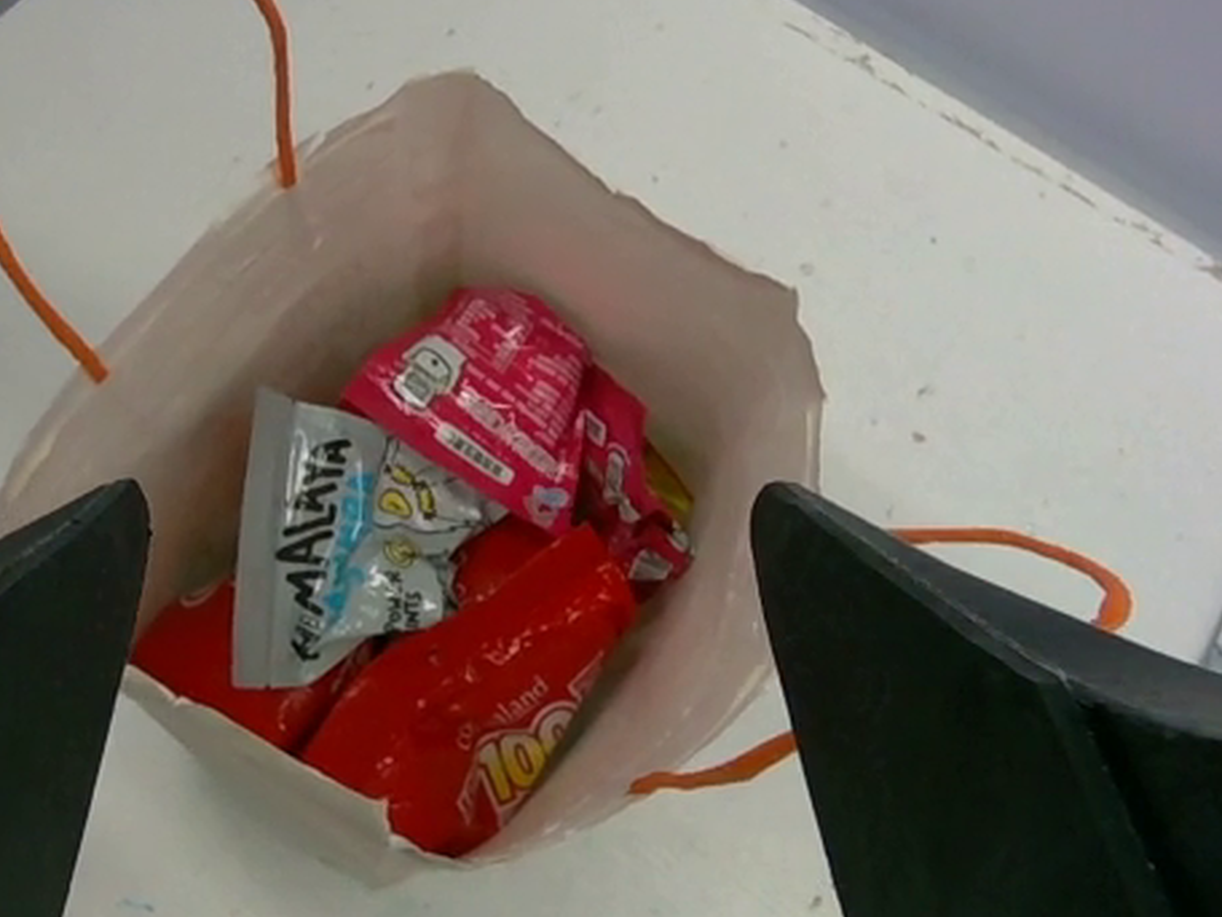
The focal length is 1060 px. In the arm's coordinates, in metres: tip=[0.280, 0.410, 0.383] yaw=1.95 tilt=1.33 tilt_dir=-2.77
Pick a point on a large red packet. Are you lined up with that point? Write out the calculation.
Large red packet: at (446, 727)
Going straight down, the gripper lands at: (431, 729)
Error right in the image: about 0.006 m
Error up in the image: about 0.001 m
Image right, in the arm's axes = (cos(yaw), sin(yaw)) = (cos(1.95), sin(1.95)) = (-0.370, 0.929)
Image up, in the arm's axes = (-sin(yaw), cos(yaw)) = (-0.929, -0.370)
Move = error right * image right + error up * image up = 0.006 * (-0.370, 0.929) + 0.001 * (-0.929, -0.370) = (-0.003, 0.005) m
Target = tip + move = (0.280, 0.410) + (-0.003, 0.005) = (0.277, 0.415) m
Length of the move = sqrt((-0.003)^2 + 0.005^2) = 0.006 m
Lined up (within 0.02 m)? 0.006 < 0.02, so yes
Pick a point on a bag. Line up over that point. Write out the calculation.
Bag: at (432, 191)
Going straight down, the gripper lands at: (431, 729)
Error right in the image: about -0.002 m
Error up in the image: about 0.163 m
Image right, in the arm's axes = (cos(yaw), sin(yaw)) = (cos(1.95), sin(1.95)) = (-0.370, 0.929)
Image up, in the arm's axes = (-sin(yaw), cos(yaw)) = (-0.929, -0.370)
Move = error right * image right + error up * image up = -0.002 * (-0.370, 0.929) + 0.163 * (-0.929, -0.370) = (-0.151, -0.062) m
Target = tip + move = (0.280, 0.410) + (-0.151, -0.062) = (0.129, 0.348) m
Length of the move = sqrt((-0.151)^2 + (-0.062)^2) = 0.163 m
Lined up already (within 0.02 m)? 0.163 >= 0.02, so no
